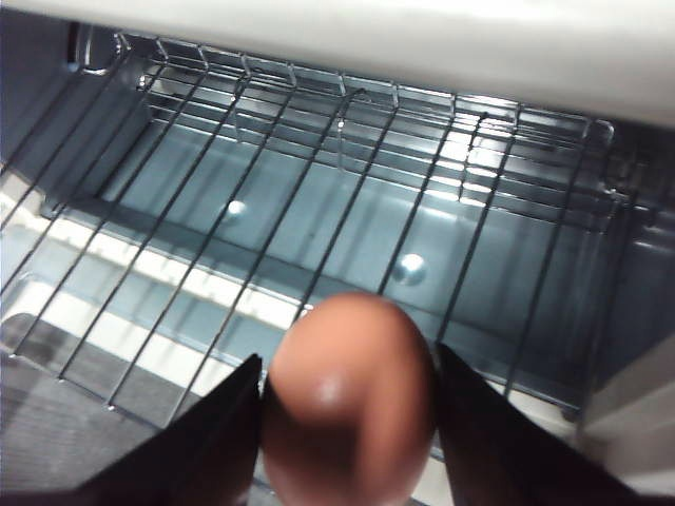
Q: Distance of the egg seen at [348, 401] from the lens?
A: 102 mm
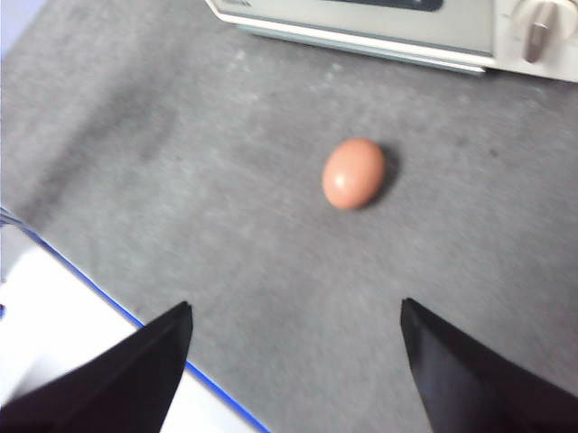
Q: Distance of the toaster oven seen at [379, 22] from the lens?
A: 332 mm
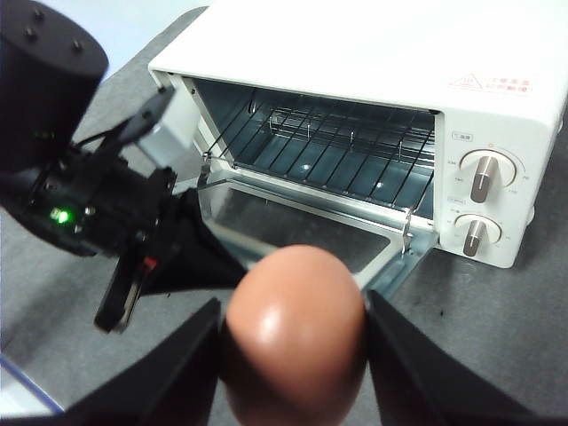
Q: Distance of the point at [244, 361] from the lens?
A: 98 mm
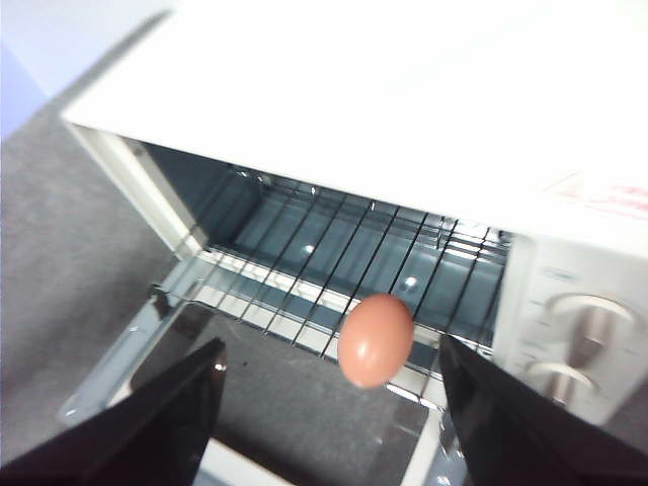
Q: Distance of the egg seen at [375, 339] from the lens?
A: 255 mm
